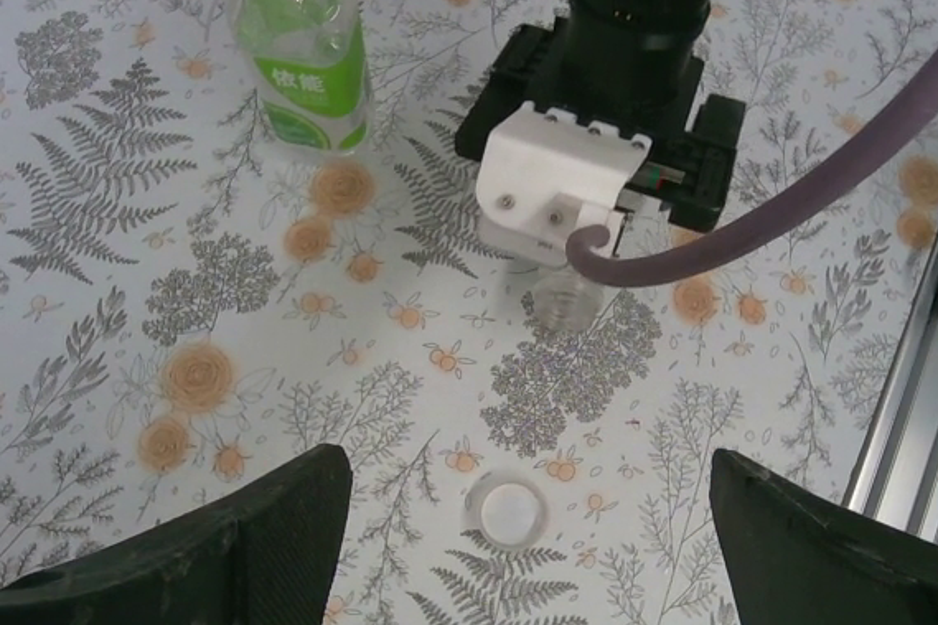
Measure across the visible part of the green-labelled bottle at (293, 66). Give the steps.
Actual size ≈ 5.7 cm
Opposite edges: (254, 66), (366, 66)
Size in pixels = 366 - 254 = 112 px
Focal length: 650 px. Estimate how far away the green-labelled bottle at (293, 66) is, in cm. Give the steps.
Distance = focal length · actual size / size in pixels = 650 · 5.7 / 112 = 33.1 cm
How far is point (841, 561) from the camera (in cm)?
8.3
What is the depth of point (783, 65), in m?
0.474
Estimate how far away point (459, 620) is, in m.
0.359
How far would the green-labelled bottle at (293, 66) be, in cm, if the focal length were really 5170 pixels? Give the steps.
Distance = focal length · actual size / size in pixels = 5170 · 5.7 / 112 = 263.1 cm
